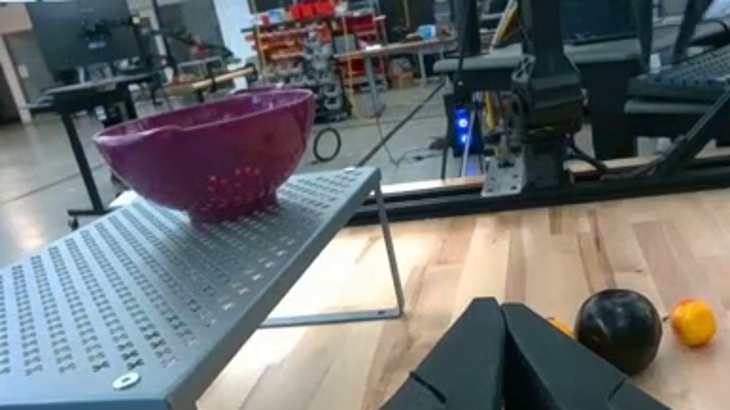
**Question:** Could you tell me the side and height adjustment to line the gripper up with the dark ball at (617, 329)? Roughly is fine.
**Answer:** 10 cm to the right and 15 cm down

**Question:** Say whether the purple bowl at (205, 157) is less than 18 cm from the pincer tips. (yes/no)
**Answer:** no

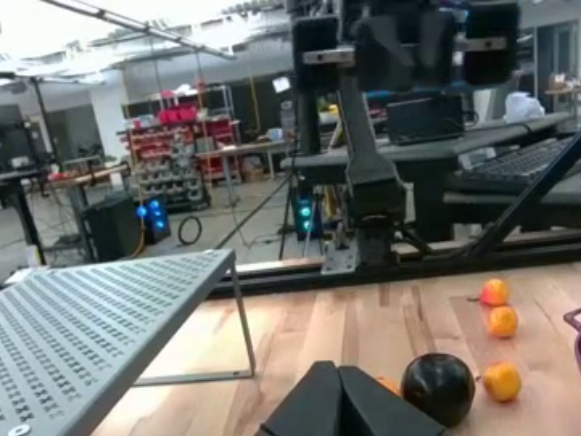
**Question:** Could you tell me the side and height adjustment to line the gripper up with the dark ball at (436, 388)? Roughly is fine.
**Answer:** 10 cm to the right and 15 cm down

